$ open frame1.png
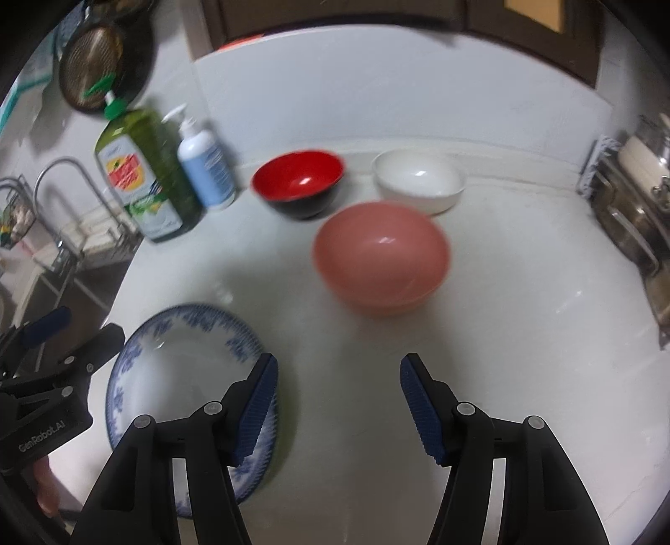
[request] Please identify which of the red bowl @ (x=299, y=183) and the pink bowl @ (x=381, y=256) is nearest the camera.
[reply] pink bowl
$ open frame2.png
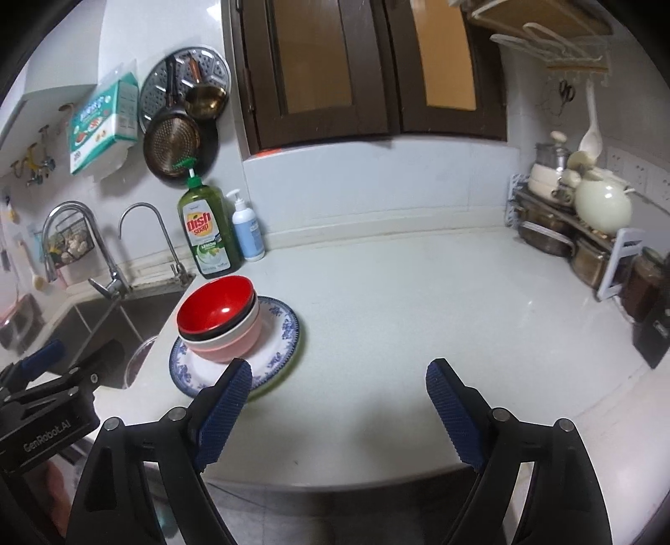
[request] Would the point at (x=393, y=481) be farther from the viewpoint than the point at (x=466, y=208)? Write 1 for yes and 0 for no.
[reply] 0
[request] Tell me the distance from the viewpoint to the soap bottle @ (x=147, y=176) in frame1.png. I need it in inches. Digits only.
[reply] 9.9
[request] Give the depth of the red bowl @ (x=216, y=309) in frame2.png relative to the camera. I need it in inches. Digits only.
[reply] 14.3
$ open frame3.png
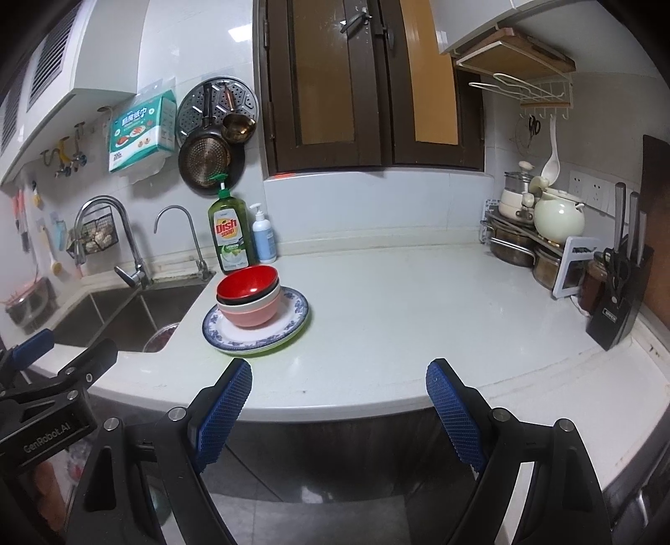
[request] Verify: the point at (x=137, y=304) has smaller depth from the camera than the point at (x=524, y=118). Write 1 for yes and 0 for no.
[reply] 0
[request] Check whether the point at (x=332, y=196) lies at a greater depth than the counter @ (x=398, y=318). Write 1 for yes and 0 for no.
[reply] 1
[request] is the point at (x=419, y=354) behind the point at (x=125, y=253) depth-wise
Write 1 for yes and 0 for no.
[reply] 0
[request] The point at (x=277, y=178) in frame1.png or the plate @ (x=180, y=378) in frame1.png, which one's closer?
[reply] plate @ (x=180, y=378) in frame1.png
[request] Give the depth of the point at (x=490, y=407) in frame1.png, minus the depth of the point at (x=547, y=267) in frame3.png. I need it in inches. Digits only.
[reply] -12.8
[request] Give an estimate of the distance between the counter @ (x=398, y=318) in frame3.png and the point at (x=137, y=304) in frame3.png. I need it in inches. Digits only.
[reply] 33.4
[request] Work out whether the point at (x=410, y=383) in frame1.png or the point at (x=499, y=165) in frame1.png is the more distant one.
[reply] point at (x=499, y=165) in frame1.png
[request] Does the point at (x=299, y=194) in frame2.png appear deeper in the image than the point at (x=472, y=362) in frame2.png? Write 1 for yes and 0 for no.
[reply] 1
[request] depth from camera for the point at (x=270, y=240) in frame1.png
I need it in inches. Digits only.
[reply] 12.7
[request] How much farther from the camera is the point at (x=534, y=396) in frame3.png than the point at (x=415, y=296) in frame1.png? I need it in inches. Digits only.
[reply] 1.9
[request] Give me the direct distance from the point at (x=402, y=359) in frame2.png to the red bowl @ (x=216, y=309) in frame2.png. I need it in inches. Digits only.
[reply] 11.1
